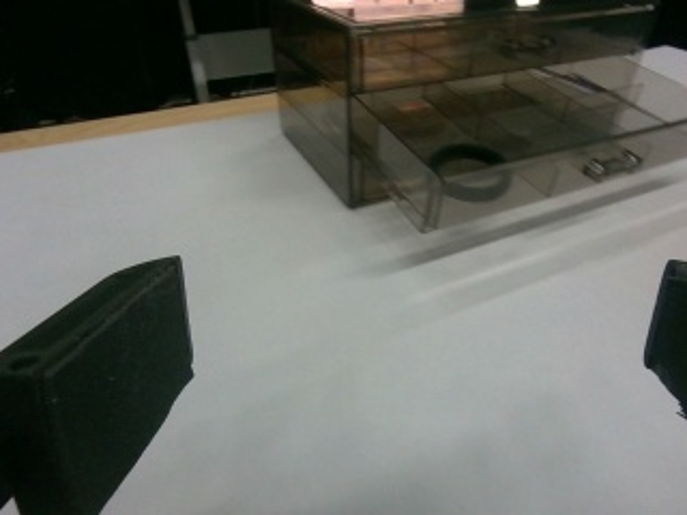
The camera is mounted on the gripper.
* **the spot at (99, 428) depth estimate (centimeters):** 7
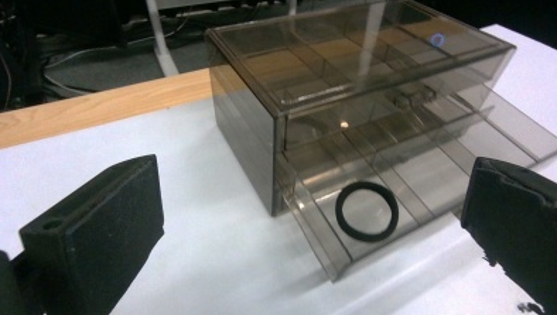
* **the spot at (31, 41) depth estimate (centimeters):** 151
